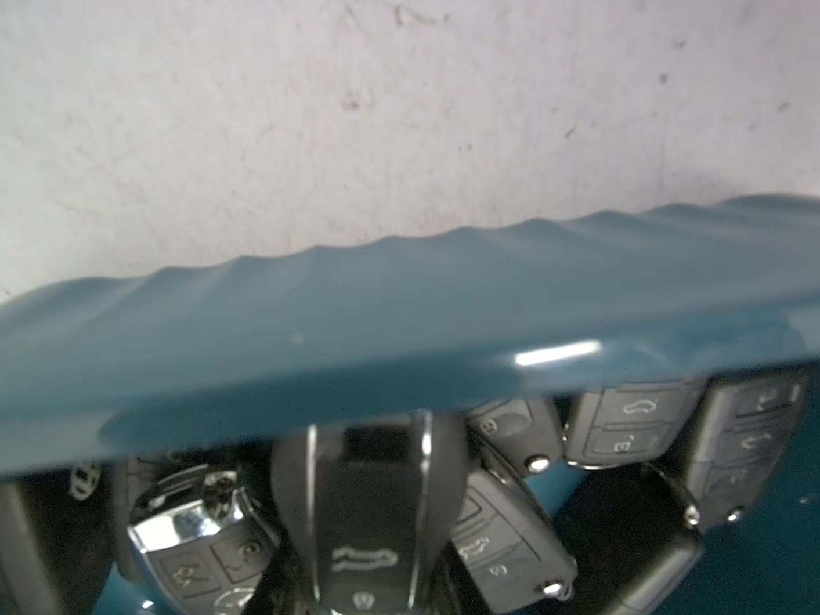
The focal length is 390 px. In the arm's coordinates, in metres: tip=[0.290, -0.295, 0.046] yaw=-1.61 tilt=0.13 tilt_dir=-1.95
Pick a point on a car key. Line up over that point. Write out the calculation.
Car key: pixel (627, 422)
Where the gripper would land: (355, 550)
Offset right in the image ~ 0.065 m
Offset up in the image ~ 0.027 m
Image right, in the arm's axes = (cos(yaw), sin(yaw)) = (cos(-1.61), sin(-1.61)) = (-0.039, -0.999)
Image up, in the arm's axes = (-sin(yaw), cos(yaw)) = (0.999, -0.039)
Move = offset right * image right + offset up * image up = 0.065 * (-0.039, -0.999) + 0.027 * (0.999, -0.039) = (0.024, -0.066) m
New position = tip + move = (0.290, -0.295) + (0.024, -0.066) = (0.314, -0.361) m
Distance to move = sqrt(0.024**2 + (-0.066)**2) = 0.070 m
Lined up to begin with (within 0.02 m)? 0.070 >= 0.02, so no
